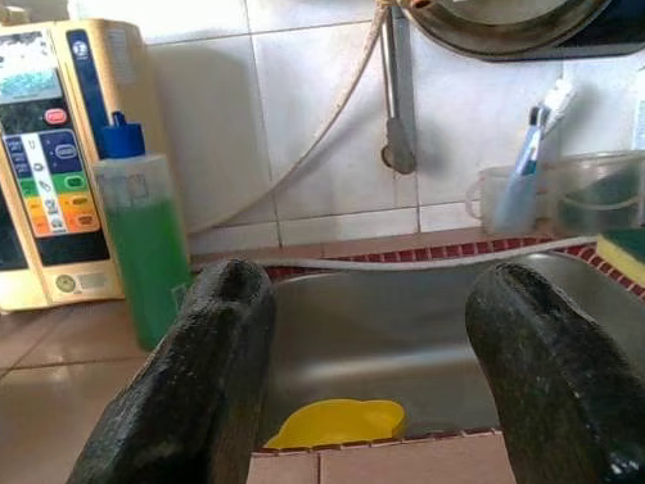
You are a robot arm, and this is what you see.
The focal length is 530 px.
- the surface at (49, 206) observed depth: 49.8 cm.
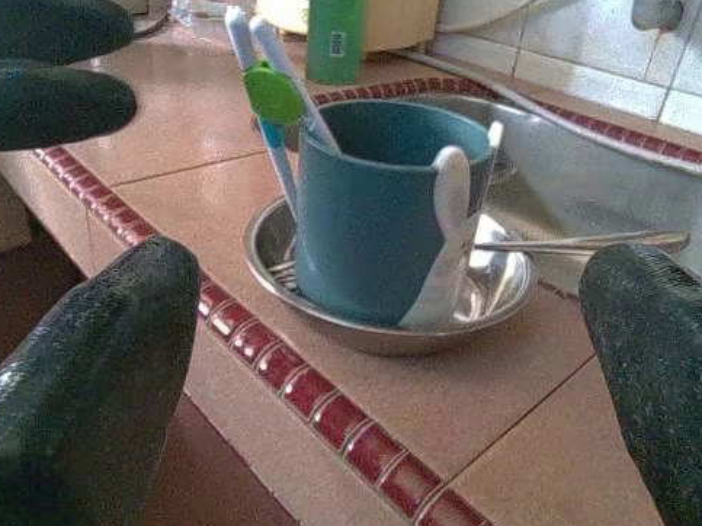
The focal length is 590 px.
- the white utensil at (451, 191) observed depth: 20.6 cm.
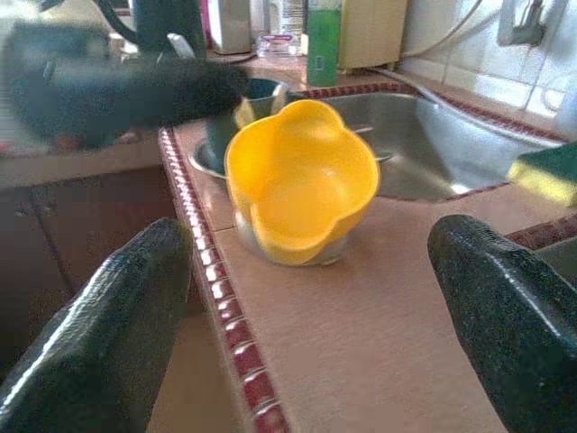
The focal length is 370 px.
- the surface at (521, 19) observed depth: 51.9 cm.
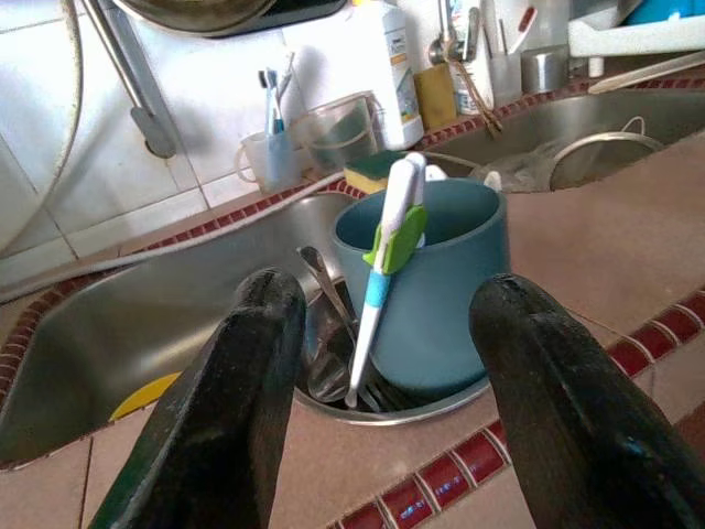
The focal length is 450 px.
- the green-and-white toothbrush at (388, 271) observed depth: 17.9 cm.
